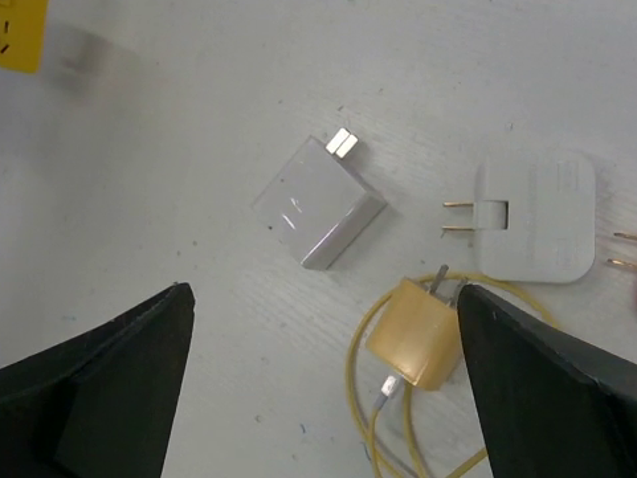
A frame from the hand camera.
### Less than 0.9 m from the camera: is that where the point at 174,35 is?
Yes

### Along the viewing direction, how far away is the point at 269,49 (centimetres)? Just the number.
34.8

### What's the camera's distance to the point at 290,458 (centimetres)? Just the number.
30.9

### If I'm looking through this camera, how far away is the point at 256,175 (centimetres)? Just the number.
34.1

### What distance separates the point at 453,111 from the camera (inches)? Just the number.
11.3

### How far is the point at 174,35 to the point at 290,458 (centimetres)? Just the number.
30.7

